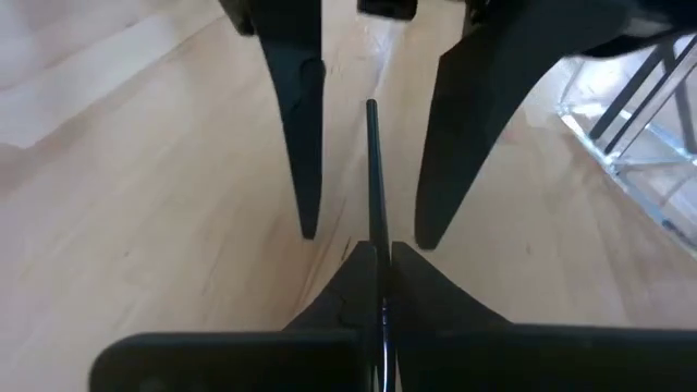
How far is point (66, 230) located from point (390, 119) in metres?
0.156

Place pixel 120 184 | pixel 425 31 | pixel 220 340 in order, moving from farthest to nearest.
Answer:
pixel 425 31, pixel 120 184, pixel 220 340

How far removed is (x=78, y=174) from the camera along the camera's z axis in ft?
0.490

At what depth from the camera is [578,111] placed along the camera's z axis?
0.727ft

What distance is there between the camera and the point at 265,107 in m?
0.196

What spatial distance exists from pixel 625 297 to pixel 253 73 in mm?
219

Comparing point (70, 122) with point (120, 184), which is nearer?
point (120, 184)

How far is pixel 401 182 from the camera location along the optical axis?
16.2cm

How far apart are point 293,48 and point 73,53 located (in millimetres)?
211

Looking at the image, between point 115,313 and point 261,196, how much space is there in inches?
2.57

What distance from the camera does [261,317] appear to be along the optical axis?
112 millimetres

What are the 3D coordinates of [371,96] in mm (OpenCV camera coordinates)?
(16, -62, 214)

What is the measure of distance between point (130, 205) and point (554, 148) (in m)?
0.209

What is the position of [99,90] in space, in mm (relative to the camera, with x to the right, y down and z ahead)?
(-137, -60, 194)

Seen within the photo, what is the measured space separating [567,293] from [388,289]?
0.265 ft

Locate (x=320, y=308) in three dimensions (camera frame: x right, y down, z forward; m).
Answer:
(-0.005, 0.020, 0.064)

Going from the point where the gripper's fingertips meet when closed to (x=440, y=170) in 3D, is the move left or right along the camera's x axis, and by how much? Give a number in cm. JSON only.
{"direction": "right", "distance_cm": 1.8}

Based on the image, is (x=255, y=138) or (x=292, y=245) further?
(x=255, y=138)

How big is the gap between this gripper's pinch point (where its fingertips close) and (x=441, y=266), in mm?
35

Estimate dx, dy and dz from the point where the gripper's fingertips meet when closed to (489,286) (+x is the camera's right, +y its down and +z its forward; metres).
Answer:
(0.042, 0.014, 0.018)

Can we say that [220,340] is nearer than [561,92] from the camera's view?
Yes

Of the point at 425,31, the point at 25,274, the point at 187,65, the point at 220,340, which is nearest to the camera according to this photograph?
the point at 220,340

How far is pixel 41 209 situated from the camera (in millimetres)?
134

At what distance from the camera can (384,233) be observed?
13.7 centimetres

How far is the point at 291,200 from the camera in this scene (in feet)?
0.487

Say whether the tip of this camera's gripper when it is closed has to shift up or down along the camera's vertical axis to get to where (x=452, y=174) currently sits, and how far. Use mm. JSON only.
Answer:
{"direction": "up", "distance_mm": 26}

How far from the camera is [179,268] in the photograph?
12.2 cm
